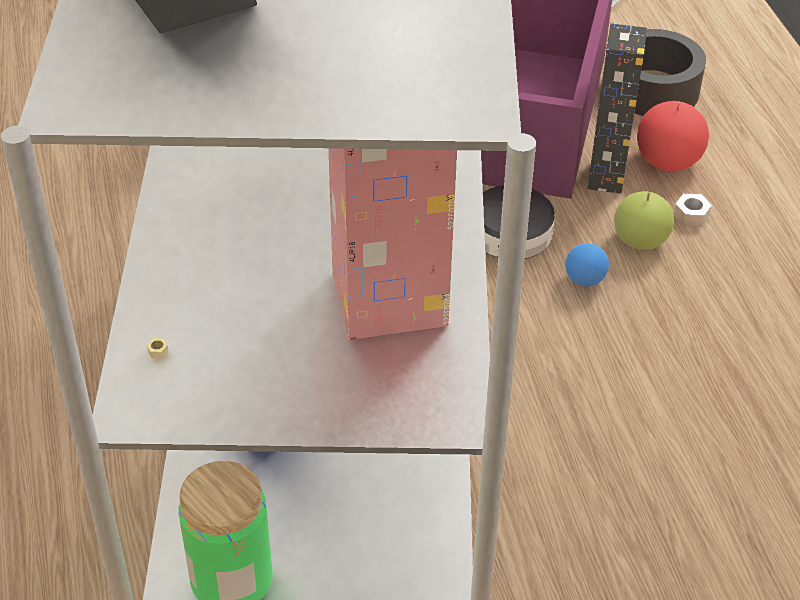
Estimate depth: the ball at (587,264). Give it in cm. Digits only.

139

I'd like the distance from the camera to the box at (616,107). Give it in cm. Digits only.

144

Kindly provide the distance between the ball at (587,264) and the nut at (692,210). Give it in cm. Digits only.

16

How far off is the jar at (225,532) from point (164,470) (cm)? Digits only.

19

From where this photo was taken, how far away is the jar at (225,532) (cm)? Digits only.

107

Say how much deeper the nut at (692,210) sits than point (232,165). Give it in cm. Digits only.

34

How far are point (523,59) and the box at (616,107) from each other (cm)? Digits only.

27

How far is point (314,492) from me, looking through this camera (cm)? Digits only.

123

